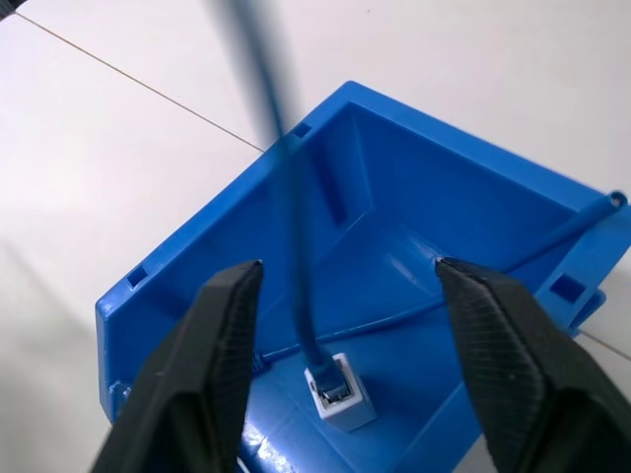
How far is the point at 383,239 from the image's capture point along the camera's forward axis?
22.4 cm

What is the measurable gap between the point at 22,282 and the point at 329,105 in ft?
0.938

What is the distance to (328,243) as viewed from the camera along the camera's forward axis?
0.223m

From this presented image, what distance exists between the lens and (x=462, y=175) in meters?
0.156

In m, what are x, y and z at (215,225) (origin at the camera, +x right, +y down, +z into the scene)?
(-0.041, -0.005, 0.168)

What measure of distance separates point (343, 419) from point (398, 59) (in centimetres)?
27.9

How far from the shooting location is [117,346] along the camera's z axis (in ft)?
0.535

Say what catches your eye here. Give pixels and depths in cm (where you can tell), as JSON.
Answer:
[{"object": "cable", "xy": [295, 226]}, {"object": "coupler", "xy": [338, 398], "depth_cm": 15.7}]

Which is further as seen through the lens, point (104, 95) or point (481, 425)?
point (104, 95)

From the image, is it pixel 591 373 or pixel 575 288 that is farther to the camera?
pixel 575 288

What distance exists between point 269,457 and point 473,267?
0.494 feet

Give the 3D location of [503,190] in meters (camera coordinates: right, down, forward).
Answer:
(0.071, -0.017, 0.143)

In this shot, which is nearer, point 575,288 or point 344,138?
point 575,288

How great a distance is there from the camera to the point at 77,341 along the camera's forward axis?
0.872 ft

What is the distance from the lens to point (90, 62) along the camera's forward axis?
0.443 metres

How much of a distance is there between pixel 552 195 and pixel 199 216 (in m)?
0.136

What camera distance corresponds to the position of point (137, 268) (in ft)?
0.540

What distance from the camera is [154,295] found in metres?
0.166
